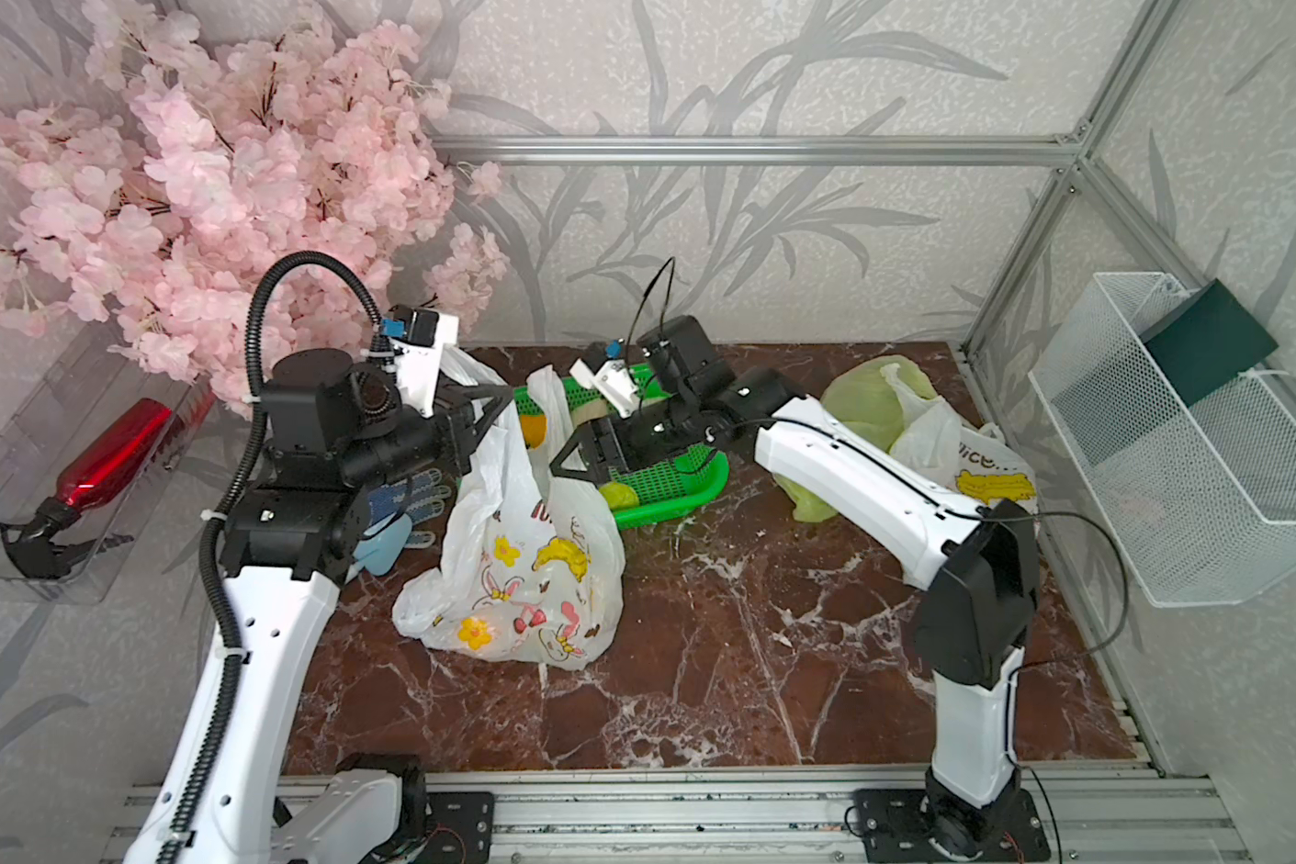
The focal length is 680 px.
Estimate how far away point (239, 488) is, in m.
0.50
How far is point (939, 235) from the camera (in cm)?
110.8
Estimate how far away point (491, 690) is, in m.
0.85
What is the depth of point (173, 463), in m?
0.68
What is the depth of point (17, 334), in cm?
54.9
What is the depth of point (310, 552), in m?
0.46
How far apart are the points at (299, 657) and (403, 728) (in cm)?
44.2
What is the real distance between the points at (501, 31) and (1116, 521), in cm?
94.5
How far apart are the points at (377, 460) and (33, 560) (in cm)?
33.0
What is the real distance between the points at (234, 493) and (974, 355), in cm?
122.1
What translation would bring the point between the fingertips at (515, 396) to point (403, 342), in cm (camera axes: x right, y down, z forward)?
-7.7, -4.4, -10.2
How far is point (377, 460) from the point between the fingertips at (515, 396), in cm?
15.6
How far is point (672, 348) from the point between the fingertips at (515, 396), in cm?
16.1
